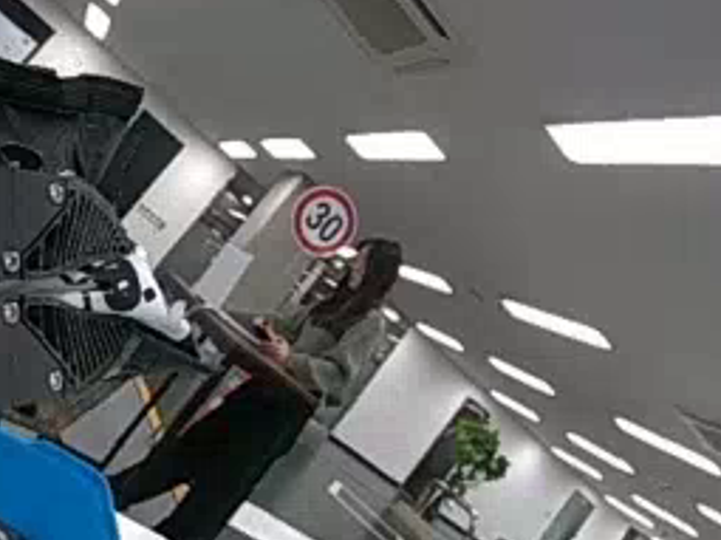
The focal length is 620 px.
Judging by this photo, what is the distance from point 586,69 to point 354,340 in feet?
4.977

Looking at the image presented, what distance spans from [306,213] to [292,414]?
2242mm

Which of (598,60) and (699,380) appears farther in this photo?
(699,380)

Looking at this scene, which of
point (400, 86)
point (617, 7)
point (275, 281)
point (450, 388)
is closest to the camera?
point (617, 7)

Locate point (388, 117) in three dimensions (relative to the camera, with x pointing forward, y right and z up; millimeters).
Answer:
(4440, 194, 1092)

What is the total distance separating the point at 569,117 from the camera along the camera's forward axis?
3.036 metres

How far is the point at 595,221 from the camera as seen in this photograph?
3763 mm

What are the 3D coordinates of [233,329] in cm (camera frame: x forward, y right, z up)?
(198.6, -41.8, -19.5)

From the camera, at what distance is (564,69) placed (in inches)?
109.33

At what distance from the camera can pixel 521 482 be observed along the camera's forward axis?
8661 mm

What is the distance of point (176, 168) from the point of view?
7.837 meters

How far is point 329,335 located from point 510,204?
223.0cm

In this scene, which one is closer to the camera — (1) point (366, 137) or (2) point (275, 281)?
(1) point (366, 137)

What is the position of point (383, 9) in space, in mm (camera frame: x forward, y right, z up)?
(3231, 112, 1355)

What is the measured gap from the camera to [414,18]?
10.235ft

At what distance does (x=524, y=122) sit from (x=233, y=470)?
2365mm

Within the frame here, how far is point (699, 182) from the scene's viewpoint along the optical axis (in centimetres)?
285.2

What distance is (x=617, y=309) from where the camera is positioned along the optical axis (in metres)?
4.671

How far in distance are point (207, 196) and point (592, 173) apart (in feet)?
18.463

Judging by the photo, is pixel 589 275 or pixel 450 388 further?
pixel 450 388

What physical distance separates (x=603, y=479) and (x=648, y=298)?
213.48 inches

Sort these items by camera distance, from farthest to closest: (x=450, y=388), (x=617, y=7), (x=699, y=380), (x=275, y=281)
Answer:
(x=450, y=388)
(x=275, y=281)
(x=699, y=380)
(x=617, y=7)

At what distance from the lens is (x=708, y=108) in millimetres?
2436
